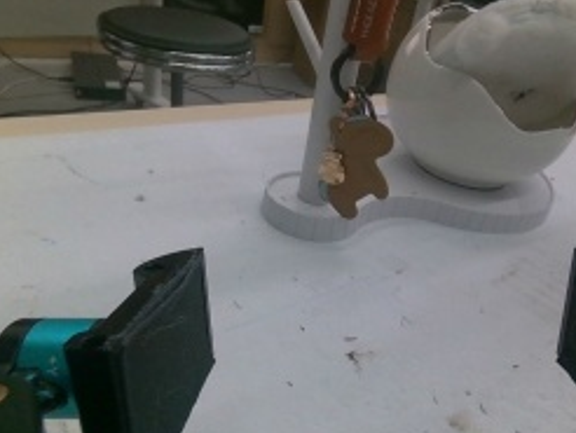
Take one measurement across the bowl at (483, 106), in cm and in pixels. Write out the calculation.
True span ≈ 12.1 cm
Edge pixels: (401, 49), (543, 167)
Apparent span = sqrt((543 - 401)^2 + (167 - 49)^2) = 185 px
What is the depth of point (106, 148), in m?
0.327
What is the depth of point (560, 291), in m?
0.304
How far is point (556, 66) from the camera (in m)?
0.302
